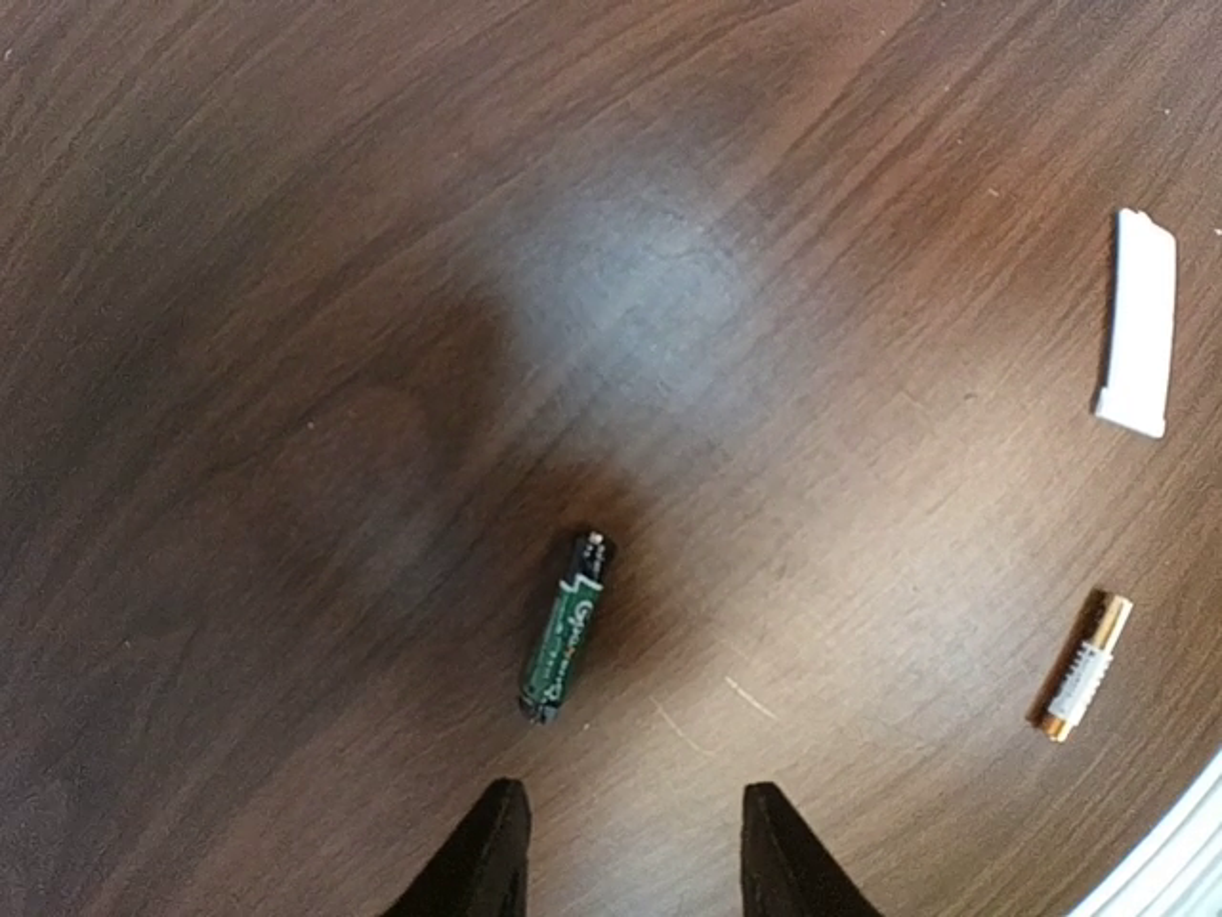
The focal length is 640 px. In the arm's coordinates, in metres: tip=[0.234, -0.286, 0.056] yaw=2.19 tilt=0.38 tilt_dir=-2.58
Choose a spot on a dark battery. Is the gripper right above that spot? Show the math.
Dark battery: pixel (548, 673)
Spot straight below the gripper: (629, 695)
Gap right in the image ≈ -0.018 m
Gap up in the image ≈ 0.009 m
Image right, in the arm's axes = (cos(yaw), sin(yaw)) = (cos(2.19), sin(2.19)) = (-0.580, 0.814)
Image up, in the arm's axes = (-sin(yaw), cos(yaw)) = (-0.814, -0.580)
Move = gap right × image right + gap up × image up = -0.018 × (-0.580, 0.814) + 0.009 × (-0.814, -0.580) = (0.003, -0.020) m
Goal = tip + move = (0.234, -0.286) + (0.003, -0.020) = (0.237, -0.306) m
Length of the move = √(0.003² + (-0.020)²) = 0.02022 m
Lined up (within 0.02 m)? 0.02022 ≥ 0.02, so no
